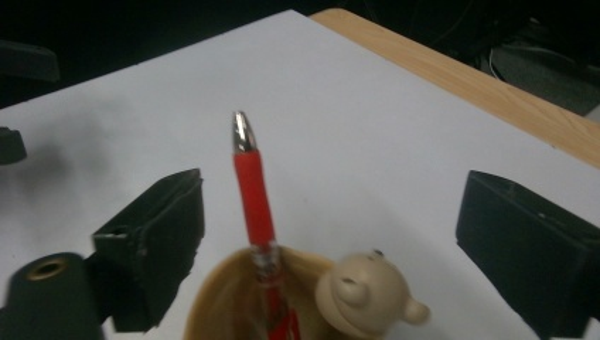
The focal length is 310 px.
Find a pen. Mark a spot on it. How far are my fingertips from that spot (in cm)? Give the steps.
Where the fingertips would meet: pixel (323, 187), depth ≈ 11.2 cm
Pen: pixel (282, 319), depth ≈ 13.3 cm
Forward = object depth - fingertip depth = 13.3 - 11.2 = 2.1 cm
Right of the fingertips ≈ -1.6 cm
Down from the fingertips ≈ 5.8 cm
Straight-line distance = √(forward² + right² + down²) = √(2.1² + (-1.6)² + 5.8²) = 6.4 cm
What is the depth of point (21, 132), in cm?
31.9
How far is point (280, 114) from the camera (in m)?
0.322
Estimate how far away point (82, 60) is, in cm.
53.8
